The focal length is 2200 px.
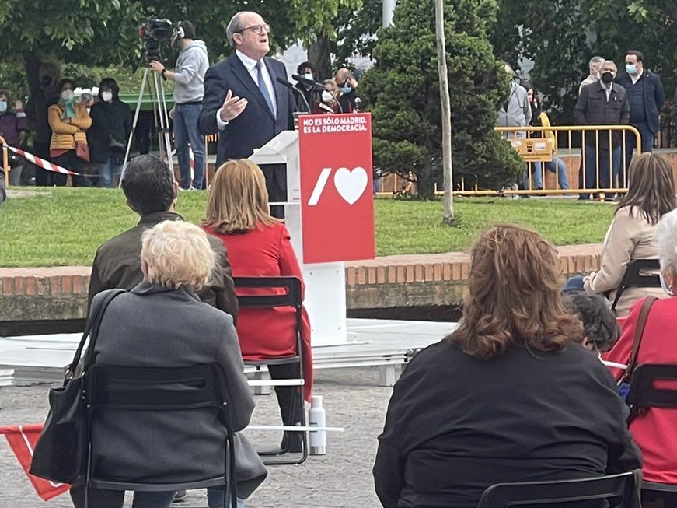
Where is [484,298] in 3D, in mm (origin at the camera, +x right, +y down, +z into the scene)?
(355, 107, 5341)

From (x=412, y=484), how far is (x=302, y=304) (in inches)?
203

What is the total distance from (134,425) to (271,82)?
626 cm

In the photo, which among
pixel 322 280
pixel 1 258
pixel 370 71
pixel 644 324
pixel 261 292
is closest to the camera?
pixel 644 324

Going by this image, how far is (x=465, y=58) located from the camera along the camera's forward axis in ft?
72.4

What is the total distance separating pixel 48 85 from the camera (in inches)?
1262

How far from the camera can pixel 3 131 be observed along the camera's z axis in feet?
99.2

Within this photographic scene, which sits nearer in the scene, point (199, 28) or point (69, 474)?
point (69, 474)

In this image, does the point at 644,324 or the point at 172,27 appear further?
the point at 172,27

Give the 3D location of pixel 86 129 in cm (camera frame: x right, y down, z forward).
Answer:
(-332, -164, 2900)

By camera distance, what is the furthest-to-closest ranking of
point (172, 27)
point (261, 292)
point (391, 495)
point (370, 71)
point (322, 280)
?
point (172, 27) > point (370, 71) > point (322, 280) > point (261, 292) > point (391, 495)

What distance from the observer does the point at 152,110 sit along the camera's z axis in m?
35.7

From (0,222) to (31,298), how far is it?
3.69 m

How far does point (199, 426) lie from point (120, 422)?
258mm

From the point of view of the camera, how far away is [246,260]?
10.4 meters

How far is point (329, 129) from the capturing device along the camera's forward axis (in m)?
11.9

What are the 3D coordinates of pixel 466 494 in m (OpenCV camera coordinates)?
(0.30, 0.57, 5.19)

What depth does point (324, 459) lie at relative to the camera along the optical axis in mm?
10842

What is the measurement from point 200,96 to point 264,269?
13.6m

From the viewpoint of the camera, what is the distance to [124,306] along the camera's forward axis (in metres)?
7.38

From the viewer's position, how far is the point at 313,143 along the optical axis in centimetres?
1185

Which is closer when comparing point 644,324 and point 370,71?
point 644,324

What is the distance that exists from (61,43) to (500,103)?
14431 millimetres
